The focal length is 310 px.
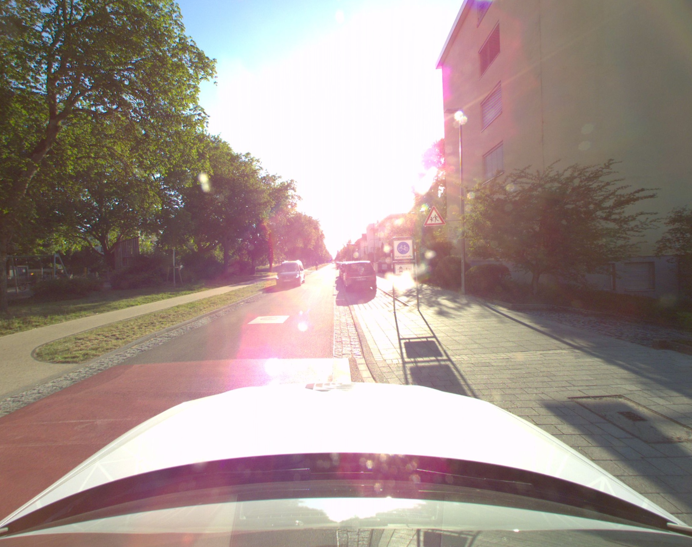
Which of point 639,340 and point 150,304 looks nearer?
point 639,340

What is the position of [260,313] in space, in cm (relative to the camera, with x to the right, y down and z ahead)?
(-287, 129, 1012)

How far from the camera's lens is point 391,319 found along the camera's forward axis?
8526 mm

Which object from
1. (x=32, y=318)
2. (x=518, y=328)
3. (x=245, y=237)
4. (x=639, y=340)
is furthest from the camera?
(x=245, y=237)

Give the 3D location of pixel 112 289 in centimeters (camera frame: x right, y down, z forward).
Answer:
(-1357, 93, 1712)

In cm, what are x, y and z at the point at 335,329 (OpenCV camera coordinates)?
(-29, 133, 746)

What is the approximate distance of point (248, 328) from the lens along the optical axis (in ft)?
25.2

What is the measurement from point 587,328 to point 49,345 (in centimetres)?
1092

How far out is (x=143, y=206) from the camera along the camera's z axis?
13838 millimetres

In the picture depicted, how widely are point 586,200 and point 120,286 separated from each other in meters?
22.0

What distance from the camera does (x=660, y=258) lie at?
11.9 meters

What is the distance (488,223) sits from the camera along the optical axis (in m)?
10.1

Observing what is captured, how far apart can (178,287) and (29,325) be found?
418 inches

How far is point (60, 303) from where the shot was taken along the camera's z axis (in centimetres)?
1145

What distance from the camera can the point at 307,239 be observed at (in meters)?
46.5

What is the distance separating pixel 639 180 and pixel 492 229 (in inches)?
225

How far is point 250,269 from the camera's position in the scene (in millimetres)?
39588

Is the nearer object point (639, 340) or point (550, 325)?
point (639, 340)

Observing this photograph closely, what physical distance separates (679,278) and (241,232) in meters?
32.8

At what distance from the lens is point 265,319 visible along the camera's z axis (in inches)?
352

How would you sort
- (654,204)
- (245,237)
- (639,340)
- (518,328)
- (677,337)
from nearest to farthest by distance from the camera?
1. (677,337)
2. (639,340)
3. (518,328)
4. (654,204)
5. (245,237)

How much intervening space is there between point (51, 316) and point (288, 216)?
3599 centimetres

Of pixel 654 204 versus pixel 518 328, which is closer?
pixel 518 328
